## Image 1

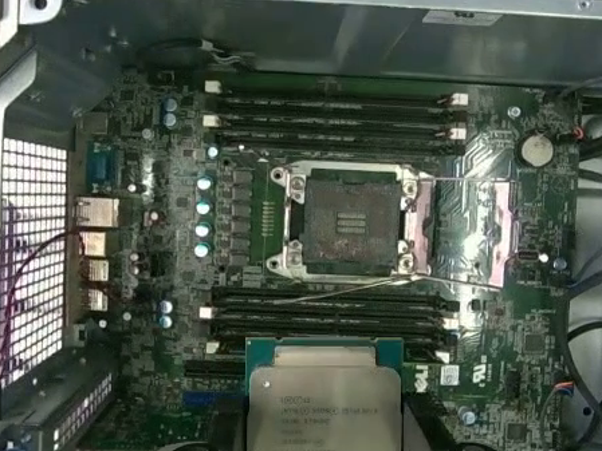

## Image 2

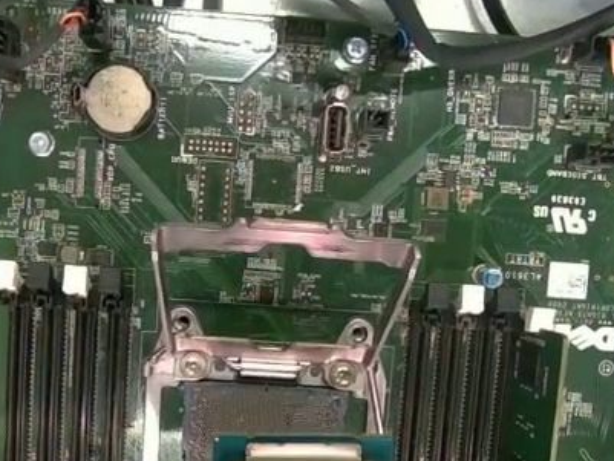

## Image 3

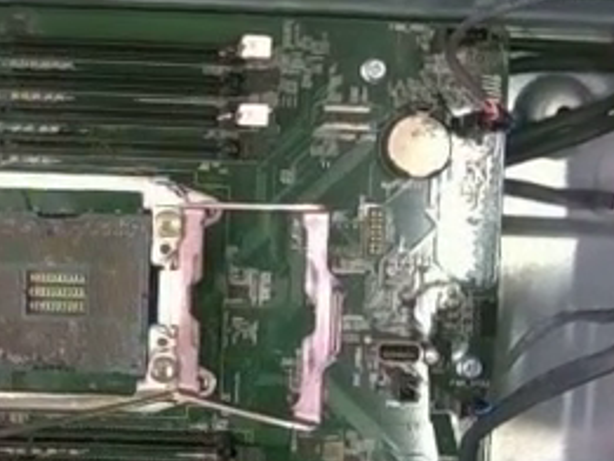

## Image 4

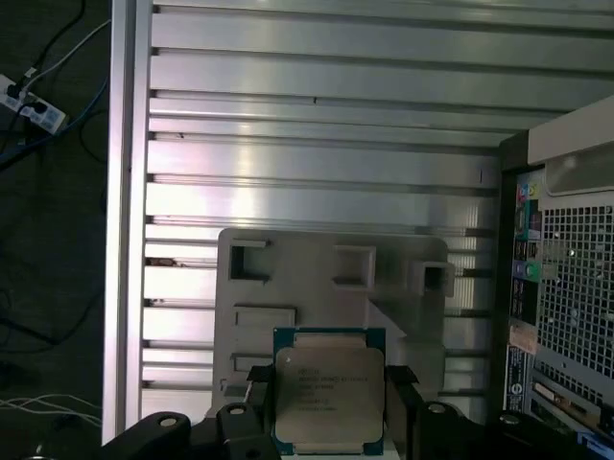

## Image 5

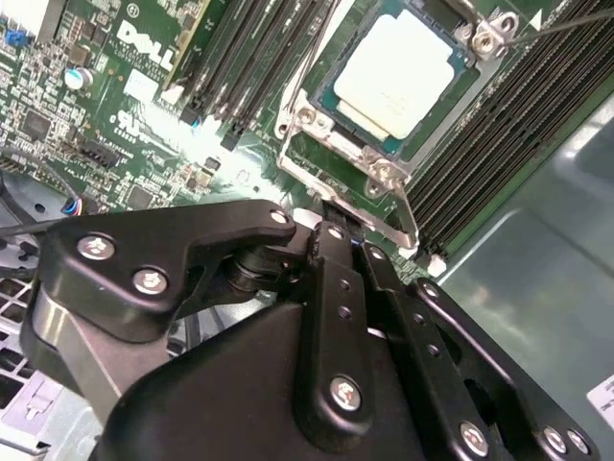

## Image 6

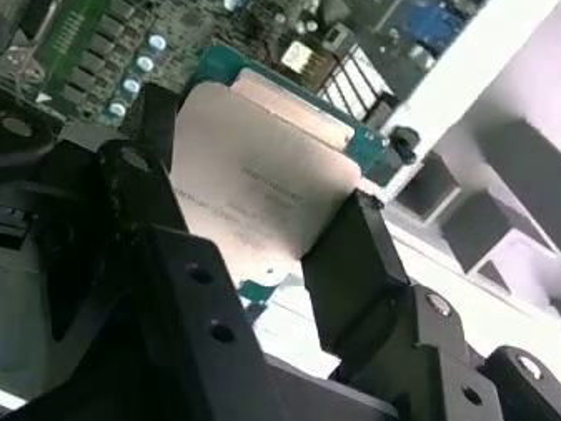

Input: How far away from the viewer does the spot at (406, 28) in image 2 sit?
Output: That's 0.168 meters.
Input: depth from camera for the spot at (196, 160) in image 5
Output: I'd estimate 0.196 meters.
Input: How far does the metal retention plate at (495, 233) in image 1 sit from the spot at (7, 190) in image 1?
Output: It comes to 0.274 meters.
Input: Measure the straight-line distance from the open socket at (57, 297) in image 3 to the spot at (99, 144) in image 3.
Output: 0.051 meters
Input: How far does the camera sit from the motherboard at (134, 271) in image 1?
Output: The camera is 0.321 meters from the motherboard at (134, 271) in image 1.
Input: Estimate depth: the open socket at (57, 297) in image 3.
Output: 0.290 meters from the camera.
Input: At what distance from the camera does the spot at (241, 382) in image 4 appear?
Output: Around 0.352 meters.
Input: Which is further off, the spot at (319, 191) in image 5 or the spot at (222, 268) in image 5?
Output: It would be the spot at (319, 191) in image 5.
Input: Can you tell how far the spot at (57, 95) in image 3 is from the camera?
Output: 0.290 meters from the camera.
